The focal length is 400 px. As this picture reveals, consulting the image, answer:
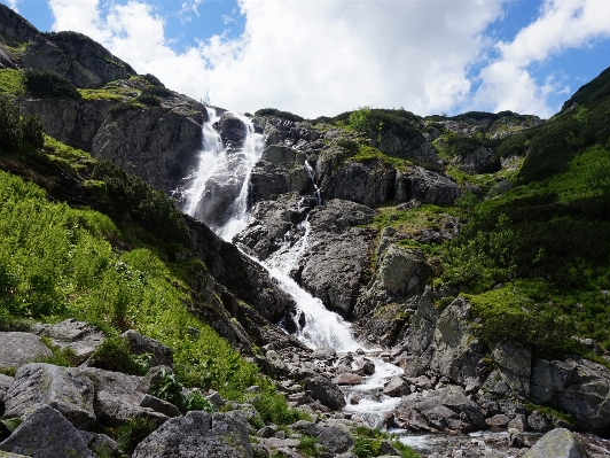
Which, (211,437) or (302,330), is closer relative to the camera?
(211,437)

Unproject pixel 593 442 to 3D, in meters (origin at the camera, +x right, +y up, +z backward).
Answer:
(15.25, -11.27, -20.59)

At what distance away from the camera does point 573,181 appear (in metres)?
53.5

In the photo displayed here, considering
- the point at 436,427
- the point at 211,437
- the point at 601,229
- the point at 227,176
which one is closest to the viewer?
the point at 211,437

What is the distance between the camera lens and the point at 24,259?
10788 mm

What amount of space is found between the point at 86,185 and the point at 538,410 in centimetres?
2971

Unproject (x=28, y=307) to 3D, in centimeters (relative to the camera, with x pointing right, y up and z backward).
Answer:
(-633, -178, -926)

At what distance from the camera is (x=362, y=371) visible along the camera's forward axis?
1195 inches

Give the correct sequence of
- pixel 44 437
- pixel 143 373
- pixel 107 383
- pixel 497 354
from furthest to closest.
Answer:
pixel 497 354, pixel 143 373, pixel 107 383, pixel 44 437

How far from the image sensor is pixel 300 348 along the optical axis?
3455 centimetres

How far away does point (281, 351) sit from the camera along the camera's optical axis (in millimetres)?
31326

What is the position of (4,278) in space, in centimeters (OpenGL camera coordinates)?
(-698, -114, -941)

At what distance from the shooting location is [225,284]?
37304 millimetres

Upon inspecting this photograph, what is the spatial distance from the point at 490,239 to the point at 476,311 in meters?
12.2

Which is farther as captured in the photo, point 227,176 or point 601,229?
point 227,176

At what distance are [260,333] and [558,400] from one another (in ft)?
67.3

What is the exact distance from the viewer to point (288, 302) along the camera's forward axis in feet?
139

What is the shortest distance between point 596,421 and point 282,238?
4252cm

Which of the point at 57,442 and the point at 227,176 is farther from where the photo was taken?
the point at 227,176

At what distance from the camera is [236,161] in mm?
80265

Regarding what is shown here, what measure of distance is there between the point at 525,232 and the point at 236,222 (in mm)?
43256

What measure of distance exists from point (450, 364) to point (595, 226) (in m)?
20.8

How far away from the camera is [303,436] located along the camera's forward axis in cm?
947
